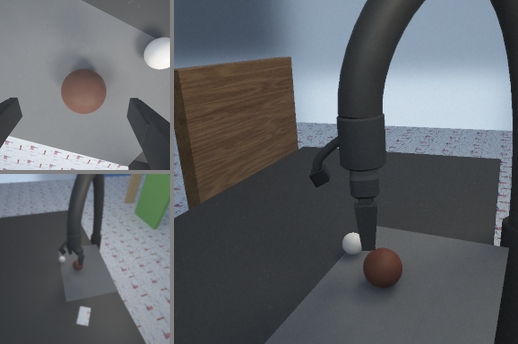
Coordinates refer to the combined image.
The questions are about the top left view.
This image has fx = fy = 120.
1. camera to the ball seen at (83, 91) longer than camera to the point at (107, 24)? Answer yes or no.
No.
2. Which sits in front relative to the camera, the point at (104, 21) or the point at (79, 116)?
The point at (104, 21).
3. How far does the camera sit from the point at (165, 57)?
150 millimeters.
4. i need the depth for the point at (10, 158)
1464 millimeters.
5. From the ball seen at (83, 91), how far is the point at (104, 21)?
103 millimeters.
